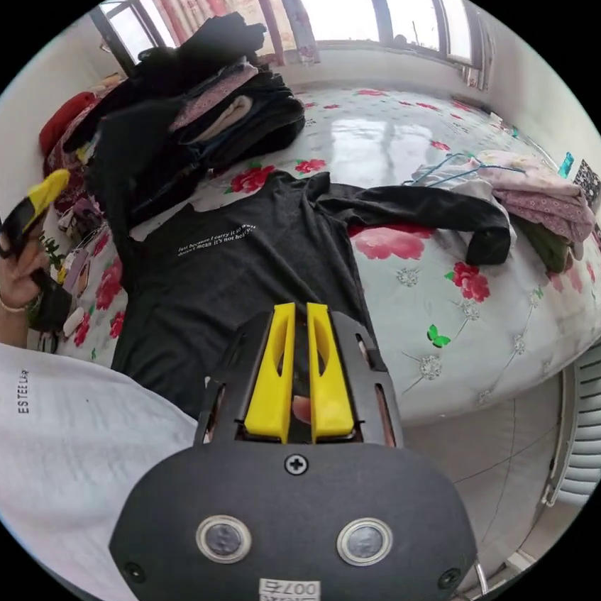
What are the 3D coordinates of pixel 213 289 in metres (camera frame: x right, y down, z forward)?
(-0.154, -0.020, 0.333)

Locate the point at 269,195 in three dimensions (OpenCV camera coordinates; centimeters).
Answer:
(-6.9, -24.2, 41.9)

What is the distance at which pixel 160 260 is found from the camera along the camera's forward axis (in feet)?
1.311

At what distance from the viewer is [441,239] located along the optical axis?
11.95 inches

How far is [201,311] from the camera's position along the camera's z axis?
31.4cm

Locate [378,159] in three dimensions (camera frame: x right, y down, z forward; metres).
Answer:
(0.214, -0.381, 0.439)

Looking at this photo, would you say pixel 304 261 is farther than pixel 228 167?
No

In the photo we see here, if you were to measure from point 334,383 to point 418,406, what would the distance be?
228 millimetres

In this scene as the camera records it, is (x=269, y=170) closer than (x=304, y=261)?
No

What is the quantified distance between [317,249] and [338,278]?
0.223 ft

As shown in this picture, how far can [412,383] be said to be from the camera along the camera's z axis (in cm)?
22.2

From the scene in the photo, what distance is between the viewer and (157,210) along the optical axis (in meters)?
0.515

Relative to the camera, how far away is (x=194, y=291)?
338 mm

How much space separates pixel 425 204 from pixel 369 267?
0.166 metres

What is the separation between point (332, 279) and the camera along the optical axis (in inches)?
11.89

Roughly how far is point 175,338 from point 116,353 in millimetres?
191

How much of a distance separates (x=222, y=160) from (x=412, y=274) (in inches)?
24.66

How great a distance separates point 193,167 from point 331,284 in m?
0.594

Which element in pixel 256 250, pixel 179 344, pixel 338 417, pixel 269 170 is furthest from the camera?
pixel 269 170

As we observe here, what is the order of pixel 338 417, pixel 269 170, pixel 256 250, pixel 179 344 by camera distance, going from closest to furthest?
pixel 338 417, pixel 179 344, pixel 256 250, pixel 269 170

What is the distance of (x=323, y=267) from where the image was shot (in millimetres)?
314

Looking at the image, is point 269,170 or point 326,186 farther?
point 269,170

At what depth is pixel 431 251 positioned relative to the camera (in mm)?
298
